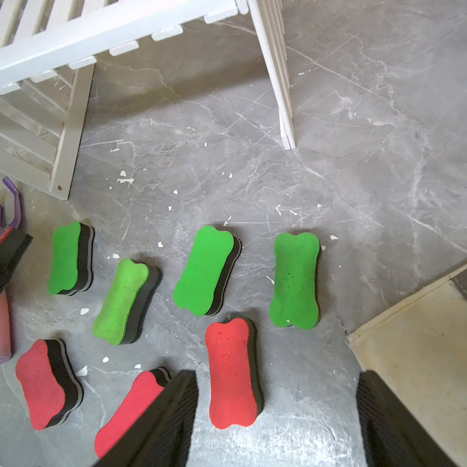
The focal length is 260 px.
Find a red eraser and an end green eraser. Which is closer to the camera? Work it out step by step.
Red eraser: pixel (237, 404), depth ≈ 19.4 cm
End green eraser: pixel (117, 325), depth ≈ 23.6 cm
Depths: 19.4 < 23.6
Answer: red eraser
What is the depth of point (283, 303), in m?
0.207
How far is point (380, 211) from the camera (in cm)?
22.8
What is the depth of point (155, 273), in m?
0.253
